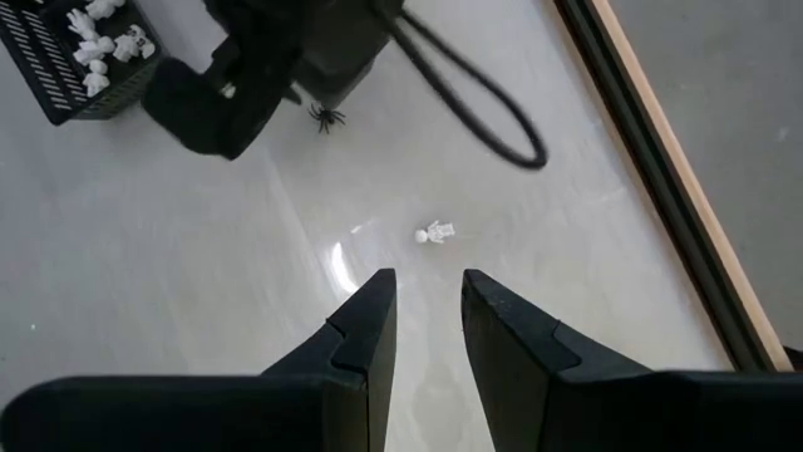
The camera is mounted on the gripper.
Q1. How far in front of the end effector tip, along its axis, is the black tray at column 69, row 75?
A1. ~306 mm

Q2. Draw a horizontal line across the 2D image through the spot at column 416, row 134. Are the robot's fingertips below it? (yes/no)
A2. yes

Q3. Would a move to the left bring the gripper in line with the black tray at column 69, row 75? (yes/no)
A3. yes

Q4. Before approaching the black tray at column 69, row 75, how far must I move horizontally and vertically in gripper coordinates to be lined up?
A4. 316 mm left, 54 mm up

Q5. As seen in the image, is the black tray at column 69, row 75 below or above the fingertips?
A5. above

